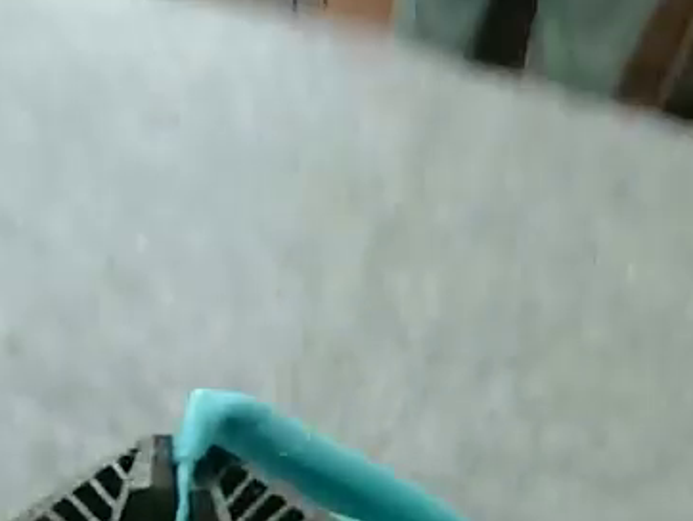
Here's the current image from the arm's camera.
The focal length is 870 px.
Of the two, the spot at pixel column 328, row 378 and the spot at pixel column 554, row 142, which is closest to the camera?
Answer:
spot at pixel column 328, row 378
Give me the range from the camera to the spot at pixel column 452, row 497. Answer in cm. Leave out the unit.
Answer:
41.8
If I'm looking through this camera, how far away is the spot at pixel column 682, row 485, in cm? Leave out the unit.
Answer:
43.3
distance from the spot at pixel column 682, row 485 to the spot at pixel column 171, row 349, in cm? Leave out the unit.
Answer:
25.7
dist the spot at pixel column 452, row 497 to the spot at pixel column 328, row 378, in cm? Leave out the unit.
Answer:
8.5
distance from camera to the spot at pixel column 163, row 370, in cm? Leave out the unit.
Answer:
44.7
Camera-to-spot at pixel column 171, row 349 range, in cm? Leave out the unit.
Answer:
45.5
